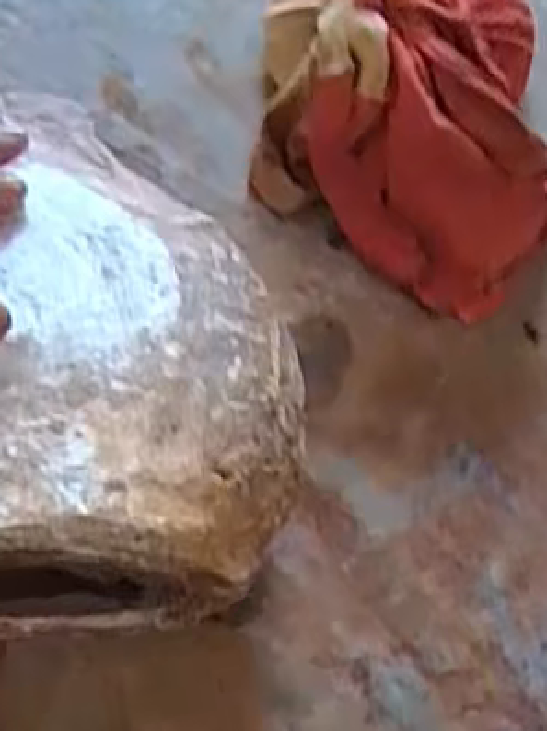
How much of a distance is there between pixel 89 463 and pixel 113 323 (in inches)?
2.74

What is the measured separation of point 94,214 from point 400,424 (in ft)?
0.631

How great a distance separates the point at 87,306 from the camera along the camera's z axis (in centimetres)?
46.4

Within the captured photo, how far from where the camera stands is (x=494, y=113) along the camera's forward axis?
22.38 inches

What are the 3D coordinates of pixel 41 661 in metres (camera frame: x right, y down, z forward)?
(-0.110, 0.140, 0.498)

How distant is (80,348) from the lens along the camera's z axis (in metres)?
0.451

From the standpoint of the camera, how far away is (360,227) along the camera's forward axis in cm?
59.2

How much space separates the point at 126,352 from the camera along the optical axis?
45.1cm

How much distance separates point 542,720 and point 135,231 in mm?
300

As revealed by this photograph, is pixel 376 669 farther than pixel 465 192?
No

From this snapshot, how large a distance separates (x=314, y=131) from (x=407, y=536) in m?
0.228

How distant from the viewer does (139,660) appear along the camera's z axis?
0.499 metres

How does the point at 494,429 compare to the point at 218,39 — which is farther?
the point at 218,39

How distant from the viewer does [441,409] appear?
0.564 meters

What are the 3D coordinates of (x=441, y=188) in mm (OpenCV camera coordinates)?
(91, -95, 576)

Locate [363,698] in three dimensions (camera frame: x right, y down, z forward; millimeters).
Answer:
(43, 159, 497)

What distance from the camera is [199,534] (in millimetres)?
428

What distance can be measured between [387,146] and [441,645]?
0.263 meters

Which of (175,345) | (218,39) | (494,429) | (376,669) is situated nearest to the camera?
(175,345)

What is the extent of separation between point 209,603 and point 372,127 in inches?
10.58

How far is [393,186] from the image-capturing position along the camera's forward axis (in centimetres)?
57.9

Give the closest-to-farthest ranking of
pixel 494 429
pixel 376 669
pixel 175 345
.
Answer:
pixel 175 345 → pixel 376 669 → pixel 494 429

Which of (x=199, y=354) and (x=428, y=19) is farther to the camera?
(x=428, y=19)
